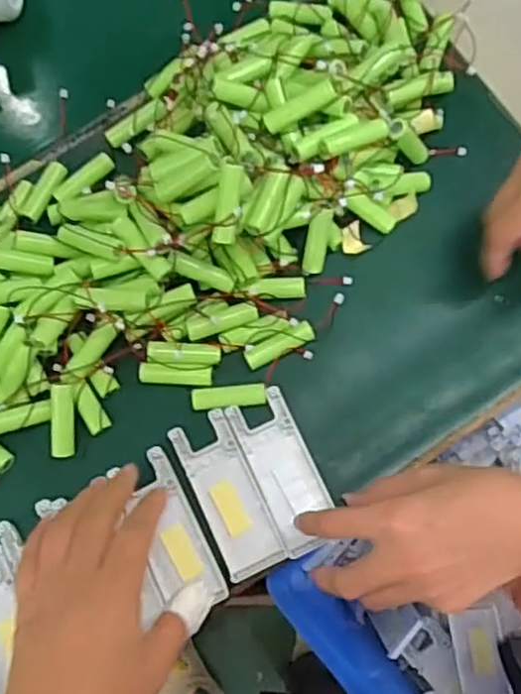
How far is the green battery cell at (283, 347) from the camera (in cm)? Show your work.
Endpoints: (245, 361), (313, 328)
Real span ≈ 5.2 cm
Span in the image = √((313 − 245)² + (361 − 328)²) = 76 px
Focal length ≈ 690 px
Distance = focal length × real span / span in the image = 690 × 5.2 / 76 = 47.2 cm
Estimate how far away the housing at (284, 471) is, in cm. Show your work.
Endpoints: (231, 407), (298, 557)
Real span ≈ 10.8 cm
Span in the image = √((298 − 231)² + (557 − 407)²) = 164 px
Distance = focal length × real span / span in the image = 690 × 10.8 / 164 = 45.4 cm
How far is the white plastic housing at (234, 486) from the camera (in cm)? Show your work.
Endpoints: (180, 428), (246, 580)
Real span ≈ 10.8 cm
Span in the image = √((246 − 180)² + (580 − 428)²) = 166 px
Distance = focal length × real span / span in the image = 690 × 10.8 / 166 = 44.9 cm
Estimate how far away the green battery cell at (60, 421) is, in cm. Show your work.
Endpoints: (61, 384), (63, 459)
Real span ≈ 5.0 cm
Span in the image = √((63 − 61)² + (459 − 384)²) = 75 px
Distance = focal length × real span / span in the image = 690 × 5.0 / 75 = 46.0 cm
